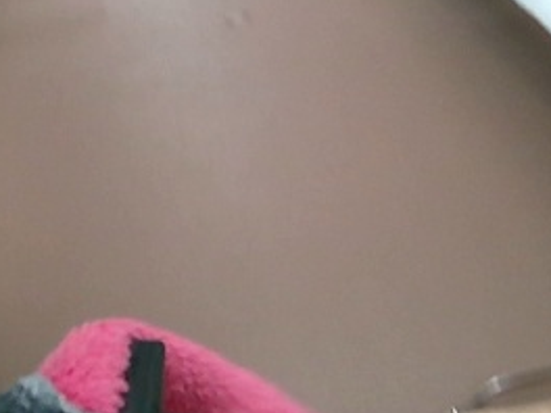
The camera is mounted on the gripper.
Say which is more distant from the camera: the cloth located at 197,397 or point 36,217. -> Point 36,217.
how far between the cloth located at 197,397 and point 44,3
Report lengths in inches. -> 32.7 inches.
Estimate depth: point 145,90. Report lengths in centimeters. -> 75.8 centimeters.
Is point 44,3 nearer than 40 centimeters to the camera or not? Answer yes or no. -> No.
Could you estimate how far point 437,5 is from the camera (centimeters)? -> 84.8 centimeters.
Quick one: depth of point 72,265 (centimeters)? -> 59.5 centimeters.
